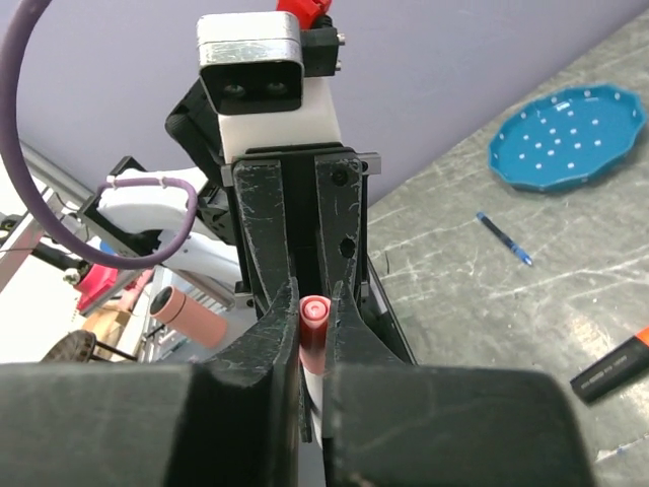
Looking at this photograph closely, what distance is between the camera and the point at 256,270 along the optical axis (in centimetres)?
19.2

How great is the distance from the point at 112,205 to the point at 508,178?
51.7 centimetres

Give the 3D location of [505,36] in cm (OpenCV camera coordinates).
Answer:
(28.6, -34.0, 65.3)

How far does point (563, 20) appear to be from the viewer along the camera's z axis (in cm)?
65.8

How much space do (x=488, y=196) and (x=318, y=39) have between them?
490mm

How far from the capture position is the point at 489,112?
0.721 meters

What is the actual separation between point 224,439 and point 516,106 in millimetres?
764

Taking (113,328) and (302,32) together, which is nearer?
(302,32)

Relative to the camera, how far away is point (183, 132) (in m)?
0.249

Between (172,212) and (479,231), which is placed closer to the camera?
(172,212)

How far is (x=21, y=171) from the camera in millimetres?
151

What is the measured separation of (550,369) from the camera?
403 mm

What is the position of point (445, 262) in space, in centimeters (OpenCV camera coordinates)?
(16.1, 2.9, 56.5)

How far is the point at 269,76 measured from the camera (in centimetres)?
16.3

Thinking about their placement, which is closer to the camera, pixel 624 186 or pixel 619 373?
pixel 619 373

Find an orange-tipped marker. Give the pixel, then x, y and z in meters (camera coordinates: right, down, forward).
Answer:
(614, 365), at (0.257, 0.113, 0.359)

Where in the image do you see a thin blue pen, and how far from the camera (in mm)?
(504, 239), 524 mm

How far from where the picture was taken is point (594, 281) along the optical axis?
0.429 metres

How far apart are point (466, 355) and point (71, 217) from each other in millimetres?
790
